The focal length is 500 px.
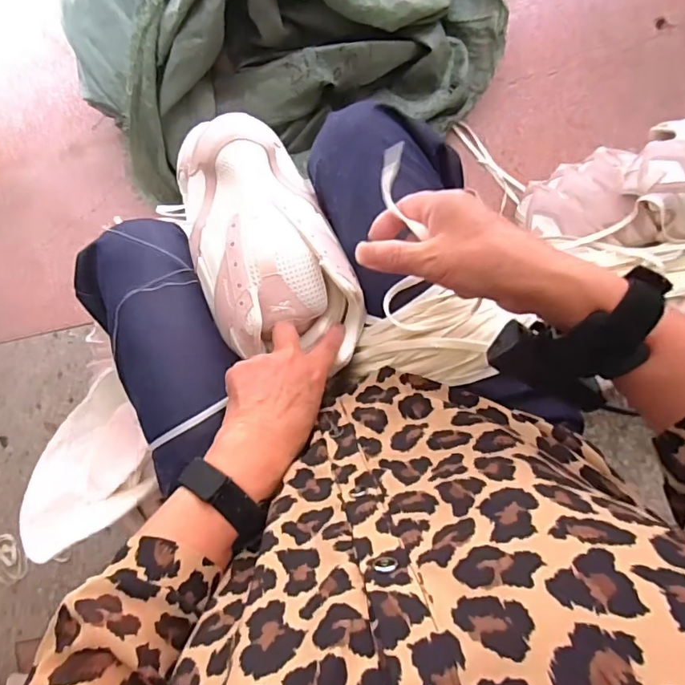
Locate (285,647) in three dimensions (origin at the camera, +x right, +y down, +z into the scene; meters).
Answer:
(-0.027, 0.130, 0.221)

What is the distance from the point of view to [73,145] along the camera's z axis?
884 millimetres

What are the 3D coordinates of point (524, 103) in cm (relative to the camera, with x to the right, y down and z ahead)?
(30.7, -41.9, 89.7)

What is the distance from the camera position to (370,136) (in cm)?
43.8

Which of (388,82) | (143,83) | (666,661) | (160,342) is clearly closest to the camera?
(666,661)

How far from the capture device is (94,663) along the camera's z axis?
25.9cm

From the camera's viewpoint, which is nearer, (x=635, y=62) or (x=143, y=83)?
(x=143, y=83)

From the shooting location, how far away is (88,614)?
26.6 cm

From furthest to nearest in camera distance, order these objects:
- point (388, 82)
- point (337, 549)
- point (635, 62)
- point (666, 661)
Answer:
point (635, 62) → point (388, 82) → point (337, 549) → point (666, 661)

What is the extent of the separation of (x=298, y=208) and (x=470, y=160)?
54.8 cm

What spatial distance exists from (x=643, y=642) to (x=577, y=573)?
3.1 cm

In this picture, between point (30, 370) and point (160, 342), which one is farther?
point (30, 370)

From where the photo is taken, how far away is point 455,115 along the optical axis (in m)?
0.86

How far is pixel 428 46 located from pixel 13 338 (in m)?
0.90

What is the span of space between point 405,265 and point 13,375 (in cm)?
87.2

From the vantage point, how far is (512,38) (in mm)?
898

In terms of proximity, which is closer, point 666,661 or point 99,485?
point 666,661

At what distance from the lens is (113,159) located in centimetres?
87.9

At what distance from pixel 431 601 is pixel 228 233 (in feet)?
1.04

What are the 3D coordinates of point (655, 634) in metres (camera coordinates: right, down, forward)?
(0.098, 0.092, 0.179)

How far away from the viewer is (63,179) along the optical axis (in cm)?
88.8

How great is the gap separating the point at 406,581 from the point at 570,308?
0.545ft

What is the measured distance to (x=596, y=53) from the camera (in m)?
0.90
